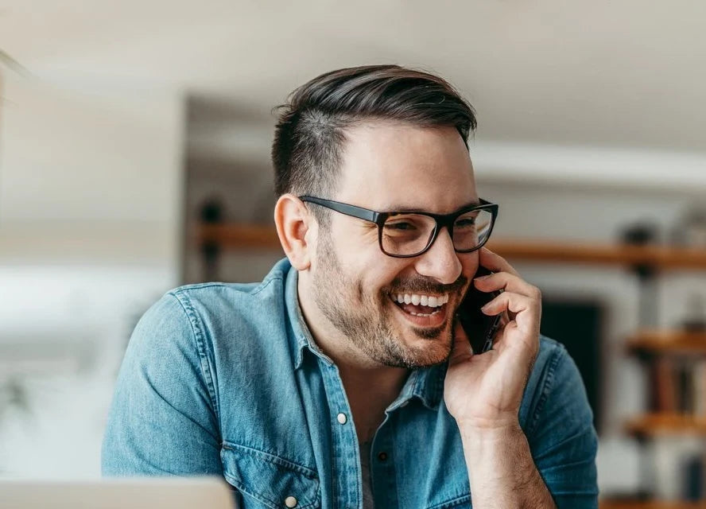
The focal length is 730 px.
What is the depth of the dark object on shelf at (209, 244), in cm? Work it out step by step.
Edge pixels: (211, 197), (211, 281)
Actual size: about 26.5 cm
Size in pixels = 281 - 197 = 84 px
Depth = focal length * actual size / size in pixels = 730 * 26.5 / 84 = 230.3 cm
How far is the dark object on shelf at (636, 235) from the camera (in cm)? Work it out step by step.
Edge pixels: (620, 234), (658, 233)
Actual size: about 15.9 cm
Size in pixels = sqrt((658 - 620)^2 + (234 - 233)^2) = 38 px
Depth = focal length * actual size / size in pixels = 730 * 15.9 / 38 = 305.4 cm
